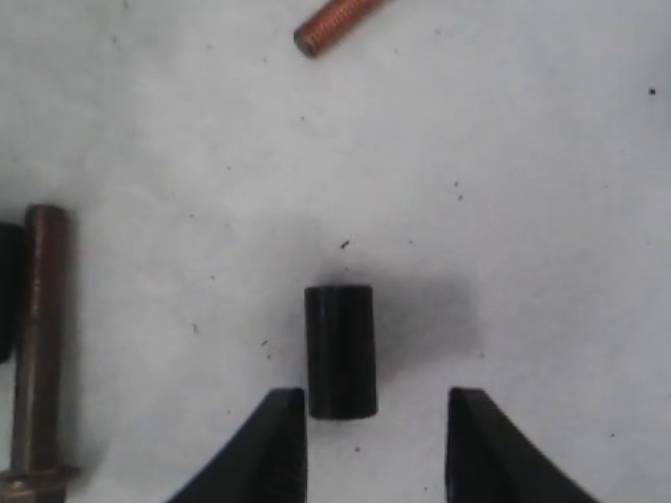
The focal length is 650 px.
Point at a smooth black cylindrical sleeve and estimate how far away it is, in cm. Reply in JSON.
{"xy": [340, 350], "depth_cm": 15.9}
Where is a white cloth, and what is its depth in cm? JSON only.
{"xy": [581, 209], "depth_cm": 19.2}
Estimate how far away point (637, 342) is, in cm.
19.0
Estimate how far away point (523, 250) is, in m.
0.19
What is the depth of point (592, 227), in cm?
19.1
